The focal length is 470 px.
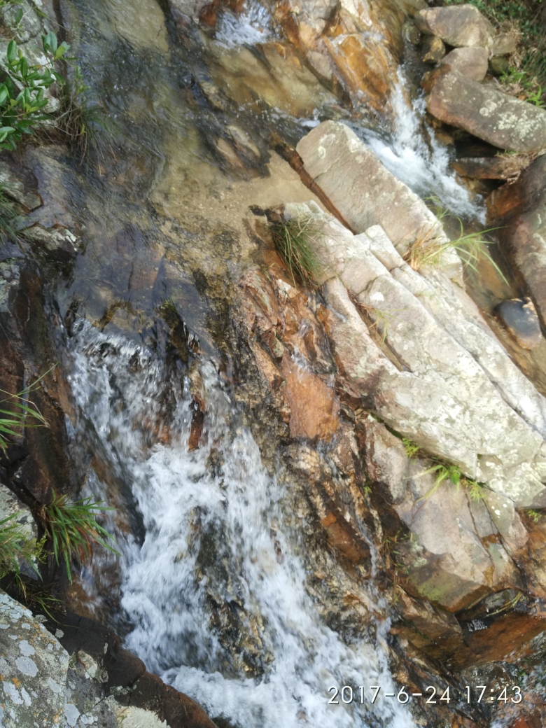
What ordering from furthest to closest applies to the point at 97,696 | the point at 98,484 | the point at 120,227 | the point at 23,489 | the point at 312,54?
the point at 312,54 > the point at 120,227 > the point at 98,484 > the point at 23,489 > the point at 97,696

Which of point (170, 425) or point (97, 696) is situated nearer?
point (97, 696)

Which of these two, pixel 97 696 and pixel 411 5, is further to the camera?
pixel 411 5

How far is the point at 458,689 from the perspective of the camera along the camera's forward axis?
145 inches

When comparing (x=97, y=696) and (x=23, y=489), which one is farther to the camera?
(x=23, y=489)

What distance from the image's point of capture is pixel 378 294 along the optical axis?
3.98 m

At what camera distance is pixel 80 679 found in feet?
6.84

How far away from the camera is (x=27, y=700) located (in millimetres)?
1866

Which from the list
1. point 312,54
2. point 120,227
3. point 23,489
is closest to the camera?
point 23,489

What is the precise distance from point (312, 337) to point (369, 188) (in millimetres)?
1882

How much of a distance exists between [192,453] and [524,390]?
2908 mm

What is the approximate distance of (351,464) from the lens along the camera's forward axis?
3.67 m

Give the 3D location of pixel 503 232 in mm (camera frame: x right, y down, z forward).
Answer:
(2847, -1620, 5824)

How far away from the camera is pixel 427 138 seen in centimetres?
643

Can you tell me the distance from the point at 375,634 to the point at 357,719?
56 centimetres

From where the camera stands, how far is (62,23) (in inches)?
164

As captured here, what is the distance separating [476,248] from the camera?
529cm

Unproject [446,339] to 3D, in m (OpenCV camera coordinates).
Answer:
(1.41, -0.20, 3.85)

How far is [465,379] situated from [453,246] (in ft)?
4.96

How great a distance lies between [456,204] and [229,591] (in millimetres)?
5289

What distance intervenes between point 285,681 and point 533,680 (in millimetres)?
2151

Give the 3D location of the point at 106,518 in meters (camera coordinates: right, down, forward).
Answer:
(-1.04, 0.96, 2.93)

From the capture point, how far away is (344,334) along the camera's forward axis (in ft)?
12.4
